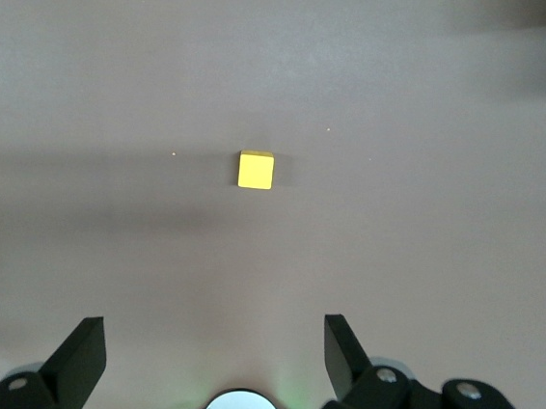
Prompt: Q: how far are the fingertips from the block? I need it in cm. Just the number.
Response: 40.1

